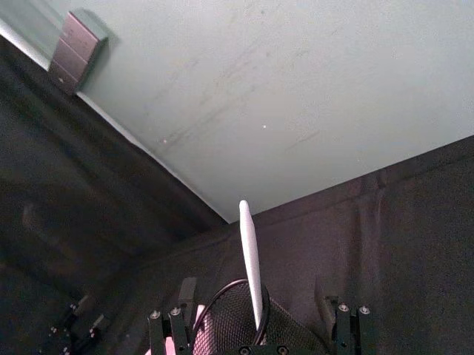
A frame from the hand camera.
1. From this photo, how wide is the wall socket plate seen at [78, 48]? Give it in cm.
10.2 cm.
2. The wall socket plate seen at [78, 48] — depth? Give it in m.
0.766 m.
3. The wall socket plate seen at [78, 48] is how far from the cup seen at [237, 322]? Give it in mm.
804 mm.
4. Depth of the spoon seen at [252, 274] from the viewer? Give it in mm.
210 mm.
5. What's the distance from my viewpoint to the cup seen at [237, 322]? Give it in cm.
28.0 cm.
